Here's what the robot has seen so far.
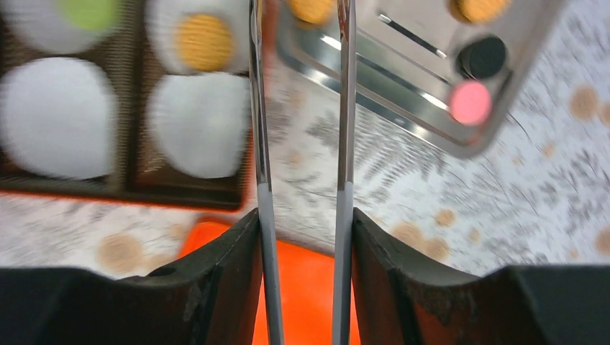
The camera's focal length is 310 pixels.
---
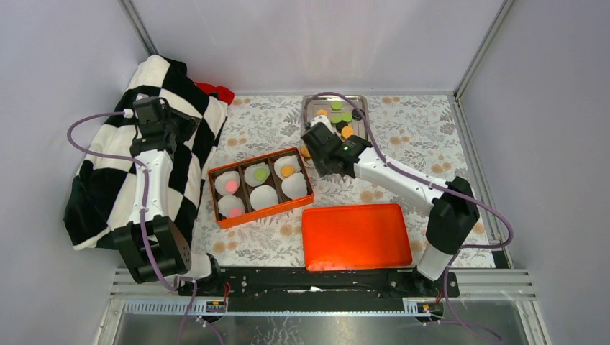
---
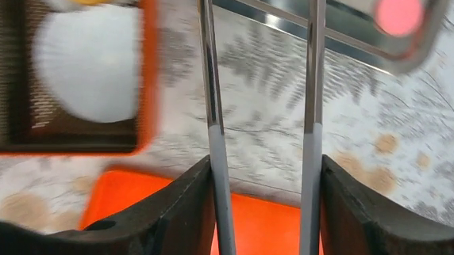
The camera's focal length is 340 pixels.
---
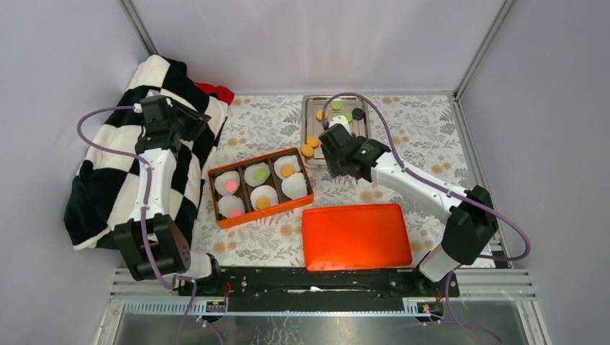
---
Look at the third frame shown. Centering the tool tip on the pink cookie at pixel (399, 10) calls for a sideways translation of 12.3 centimeters to the right.
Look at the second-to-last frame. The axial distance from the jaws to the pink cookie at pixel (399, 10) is 20.1 centimeters.
